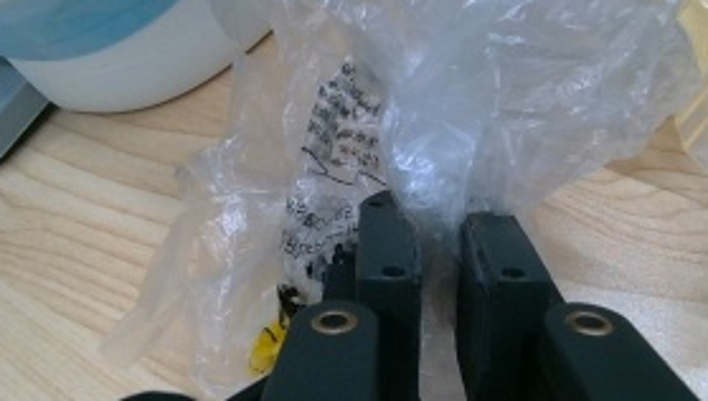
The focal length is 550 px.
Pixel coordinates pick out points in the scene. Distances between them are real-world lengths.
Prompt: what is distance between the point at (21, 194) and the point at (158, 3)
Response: About 7.4 centimeters

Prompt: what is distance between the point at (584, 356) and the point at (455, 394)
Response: About 4.3 centimeters

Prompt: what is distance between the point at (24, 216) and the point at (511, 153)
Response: About 14.5 centimeters

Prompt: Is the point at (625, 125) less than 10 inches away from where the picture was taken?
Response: Yes

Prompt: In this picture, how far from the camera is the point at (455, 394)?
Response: About 10.2 centimeters

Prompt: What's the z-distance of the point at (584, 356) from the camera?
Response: About 6.4 centimeters

